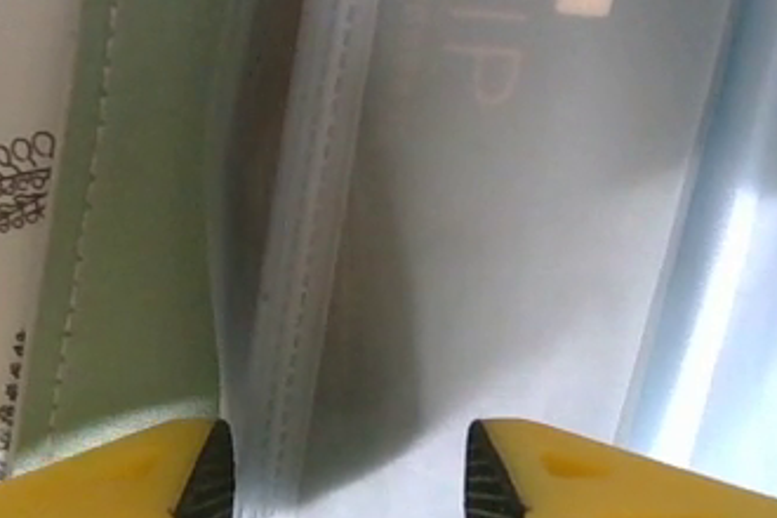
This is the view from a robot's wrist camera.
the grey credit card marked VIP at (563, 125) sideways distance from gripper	Right 2.4 centimetres
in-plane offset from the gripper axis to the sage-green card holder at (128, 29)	Left 2.3 centimetres, then up 3.9 centimetres
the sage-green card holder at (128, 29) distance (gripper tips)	5.0 centimetres
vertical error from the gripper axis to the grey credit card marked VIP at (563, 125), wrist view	Up 2.5 centimetres
